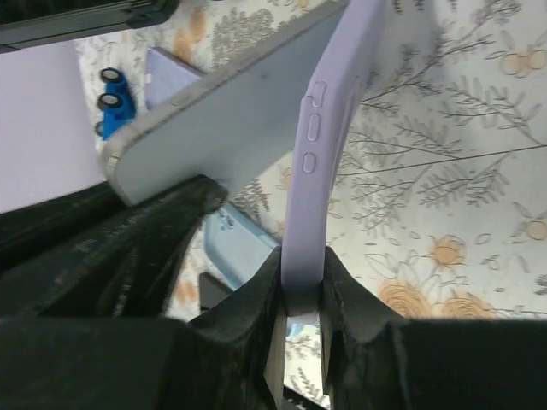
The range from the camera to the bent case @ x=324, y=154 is 11.5 centimetres.
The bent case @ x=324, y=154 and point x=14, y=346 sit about 9.4 centimetres from each other.
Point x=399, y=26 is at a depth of 19.7 centimetres.
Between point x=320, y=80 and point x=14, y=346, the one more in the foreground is point x=14, y=346.
